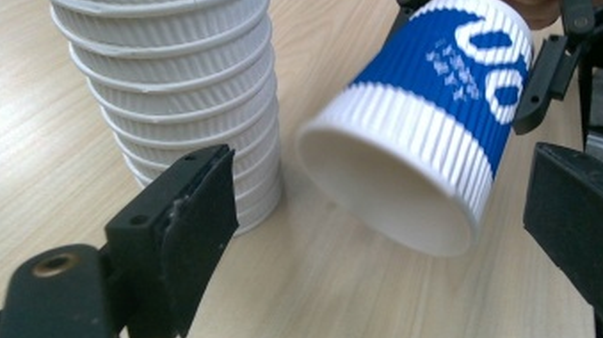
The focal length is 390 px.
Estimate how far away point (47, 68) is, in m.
0.30
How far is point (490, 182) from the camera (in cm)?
13.0
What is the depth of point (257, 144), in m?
0.18
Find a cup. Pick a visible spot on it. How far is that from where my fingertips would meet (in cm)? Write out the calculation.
Where the fingertips would meet: pixel (378, 162), depth ≈ 11.2 cm
Cup: pixel (402, 144), depth ≈ 11.5 cm
Forward = object depth − fingertip depth = 11.5 − 11.2 = 0.3 cm
Right of the fingertips ≈ 0.8 cm
Down from the fingertips ≈ -0.5 cm
Straight-line distance = √(forward² + right² + down²) = √(0.3² + 0.8² + (-0.5)²) = 1.0 cm
